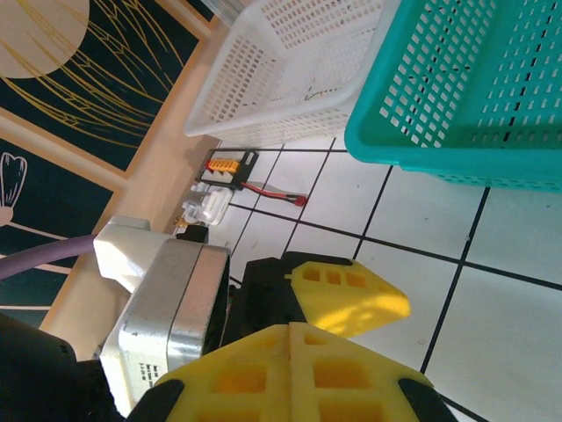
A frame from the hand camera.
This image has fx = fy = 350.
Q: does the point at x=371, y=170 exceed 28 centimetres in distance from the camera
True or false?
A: True
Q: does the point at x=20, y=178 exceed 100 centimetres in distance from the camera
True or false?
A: False
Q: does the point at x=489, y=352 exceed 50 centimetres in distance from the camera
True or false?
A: False
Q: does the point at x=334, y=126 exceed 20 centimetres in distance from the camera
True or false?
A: True
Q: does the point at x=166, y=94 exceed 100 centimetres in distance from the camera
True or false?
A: False
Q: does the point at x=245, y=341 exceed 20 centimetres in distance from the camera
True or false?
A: False
